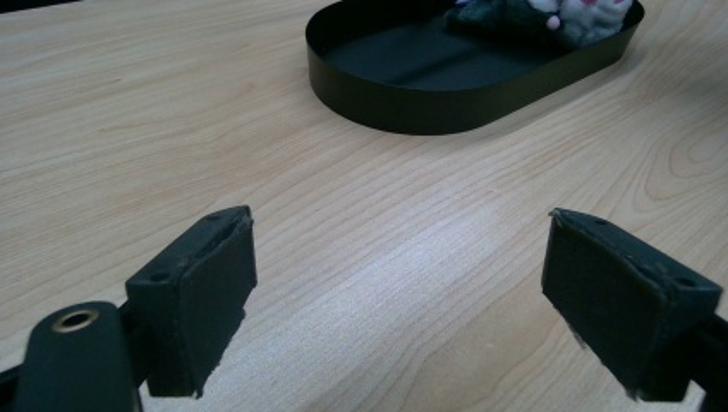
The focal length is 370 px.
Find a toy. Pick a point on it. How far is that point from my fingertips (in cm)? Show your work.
Where the fingertips would meet: at (395, 230), depth ≈ 11.4 cm
Toy: at (572, 21), depth ≈ 28.3 cm
Ahead = object depth - fingertip depth = 28.3 - 11.4 = 16.9 cm
Right of the fingertips ≈ 15.0 cm
Down from the fingertips ≈ -14.9 cm
Distance = sqrt(ahead^2 + right^2 + down^2) = sqrt(16.9^2 + 15.0^2 + (-14.9)^2) = 27.1 cm
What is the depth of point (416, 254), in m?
0.167
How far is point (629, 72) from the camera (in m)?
0.287
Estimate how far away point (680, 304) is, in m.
0.060
